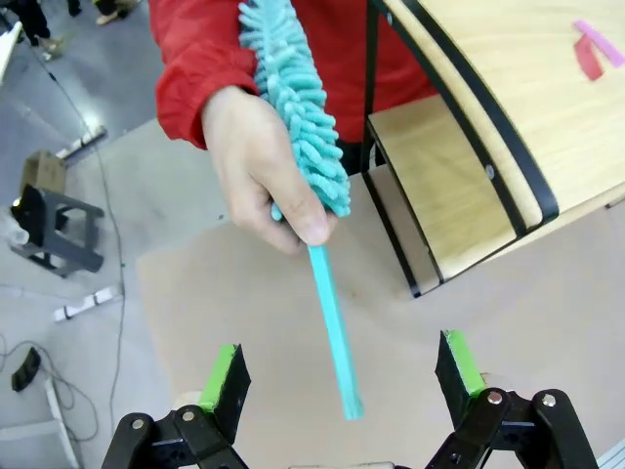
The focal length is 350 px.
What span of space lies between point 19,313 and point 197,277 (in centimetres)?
187.9

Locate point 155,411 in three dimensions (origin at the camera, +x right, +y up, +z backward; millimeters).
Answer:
(-708, -749, -1321)

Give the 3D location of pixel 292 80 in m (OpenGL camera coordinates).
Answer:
(-0.018, 0.119, -0.245)

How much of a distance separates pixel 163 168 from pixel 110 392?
1132 millimetres

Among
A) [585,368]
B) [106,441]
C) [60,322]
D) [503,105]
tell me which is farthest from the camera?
[60,322]

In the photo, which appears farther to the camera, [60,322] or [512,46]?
[60,322]

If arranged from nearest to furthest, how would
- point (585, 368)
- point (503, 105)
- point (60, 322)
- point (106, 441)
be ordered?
point (503, 105) → point (585, 368) → point (106, 441) → point (60, 322)

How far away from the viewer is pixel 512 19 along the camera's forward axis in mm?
190

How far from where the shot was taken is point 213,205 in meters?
1.579

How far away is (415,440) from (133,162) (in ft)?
6.038

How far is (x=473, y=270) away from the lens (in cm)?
48.0

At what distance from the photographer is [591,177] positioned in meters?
0.155

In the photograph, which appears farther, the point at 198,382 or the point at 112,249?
the point at 112,249

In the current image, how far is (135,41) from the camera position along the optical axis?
6.566ft

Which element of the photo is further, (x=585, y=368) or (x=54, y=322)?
(x=54, y=322)

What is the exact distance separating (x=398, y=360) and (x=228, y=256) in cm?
29.1

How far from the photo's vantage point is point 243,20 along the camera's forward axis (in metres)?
0.257

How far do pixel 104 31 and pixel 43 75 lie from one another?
26.58 inches

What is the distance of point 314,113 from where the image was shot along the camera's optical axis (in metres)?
0.245

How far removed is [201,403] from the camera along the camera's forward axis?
10.2 centimetres

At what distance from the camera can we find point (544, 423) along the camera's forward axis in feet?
0.251

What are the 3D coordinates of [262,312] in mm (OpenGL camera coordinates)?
(-79, -102, -498)

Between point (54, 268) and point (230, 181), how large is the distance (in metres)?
1.796
